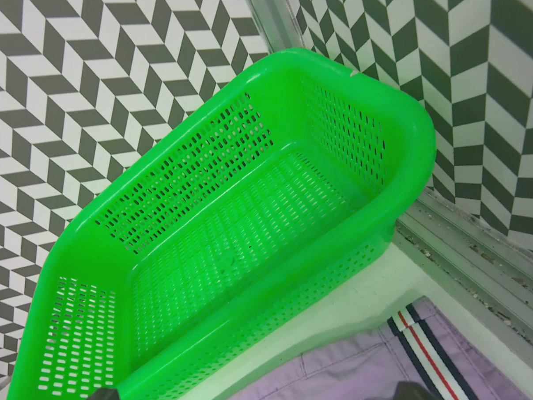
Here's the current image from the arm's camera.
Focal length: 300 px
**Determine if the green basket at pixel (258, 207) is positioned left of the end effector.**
no

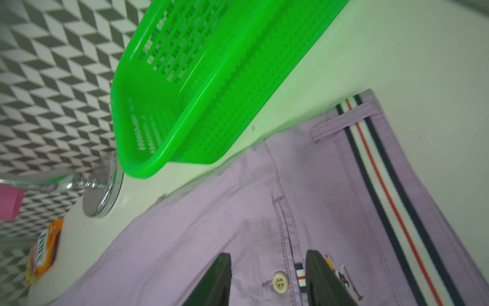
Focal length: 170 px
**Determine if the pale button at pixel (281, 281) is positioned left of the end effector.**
no

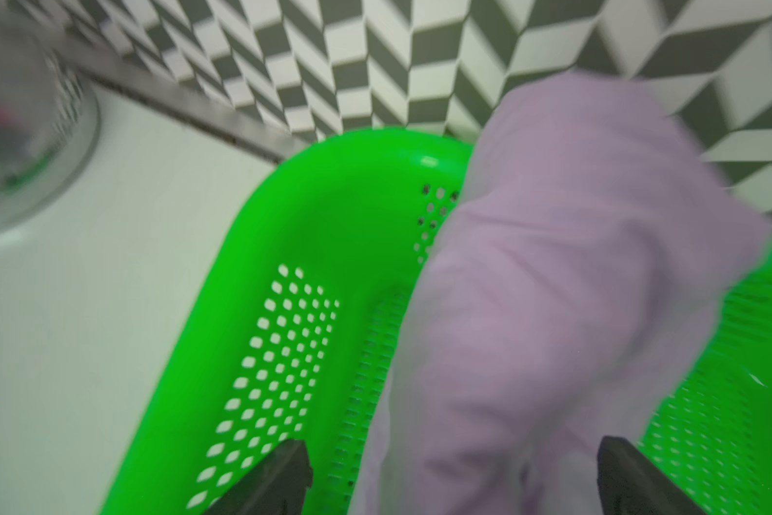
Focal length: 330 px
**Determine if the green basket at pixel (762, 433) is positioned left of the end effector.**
no

